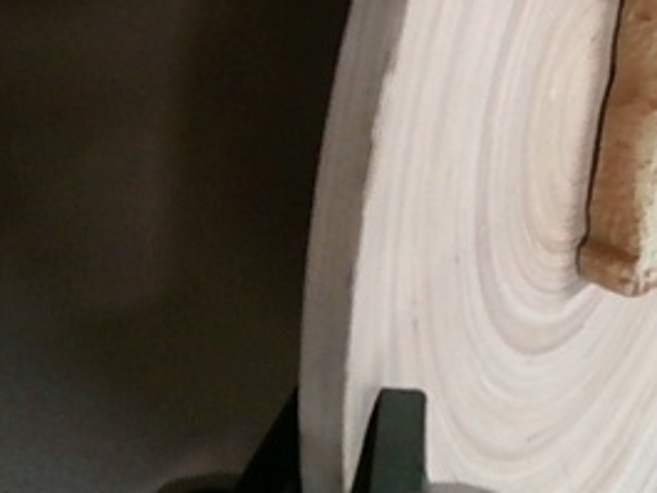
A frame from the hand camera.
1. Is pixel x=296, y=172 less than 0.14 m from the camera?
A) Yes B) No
B
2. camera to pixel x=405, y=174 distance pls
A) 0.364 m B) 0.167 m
B
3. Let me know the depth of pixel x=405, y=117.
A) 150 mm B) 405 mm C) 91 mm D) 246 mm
A
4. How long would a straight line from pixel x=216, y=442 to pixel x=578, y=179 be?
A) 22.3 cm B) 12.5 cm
B
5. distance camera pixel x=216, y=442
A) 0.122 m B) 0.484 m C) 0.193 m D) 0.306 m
C
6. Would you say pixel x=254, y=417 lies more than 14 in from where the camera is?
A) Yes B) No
B
